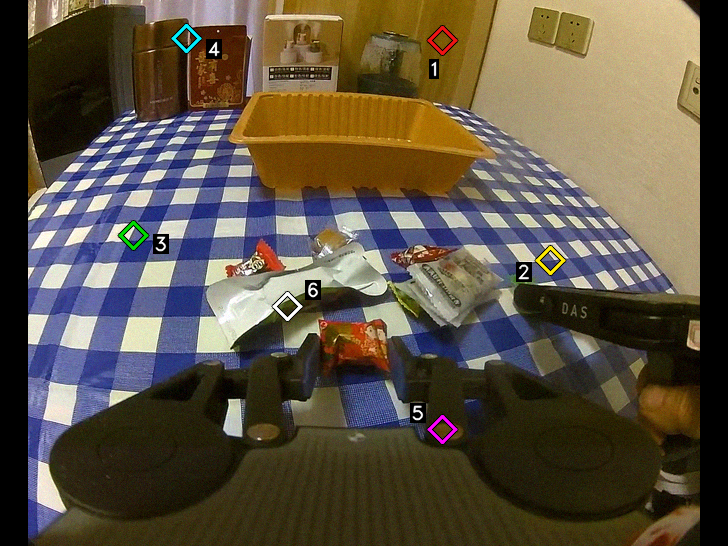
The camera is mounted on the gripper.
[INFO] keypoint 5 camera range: 2.4 inches
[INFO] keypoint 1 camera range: 23.4 inches
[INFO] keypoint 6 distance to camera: 7.1 inches
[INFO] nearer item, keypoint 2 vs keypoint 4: keypoint 2
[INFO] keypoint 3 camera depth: 9.1 inches
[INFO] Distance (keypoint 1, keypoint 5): 31.8 inches
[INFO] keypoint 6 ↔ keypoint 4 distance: 22.1 inches
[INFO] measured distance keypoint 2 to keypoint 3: 16.2 inches
